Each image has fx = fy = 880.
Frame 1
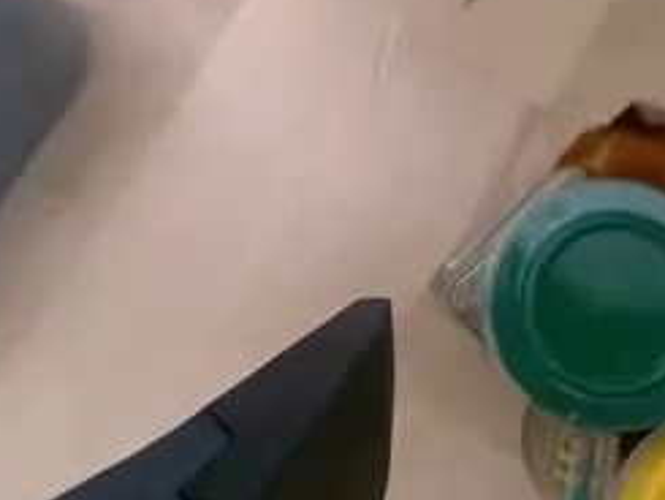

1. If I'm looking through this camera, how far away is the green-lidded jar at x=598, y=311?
That's 15.0 cm.
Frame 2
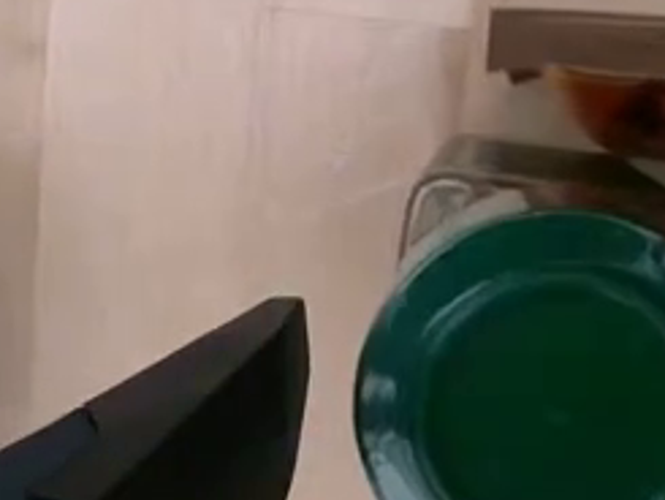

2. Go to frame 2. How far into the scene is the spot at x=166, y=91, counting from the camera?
20.1 cm from the camera.
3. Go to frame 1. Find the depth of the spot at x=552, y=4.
It's about 25.5 cm away.
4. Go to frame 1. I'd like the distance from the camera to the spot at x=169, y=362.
About 26.0 cm.
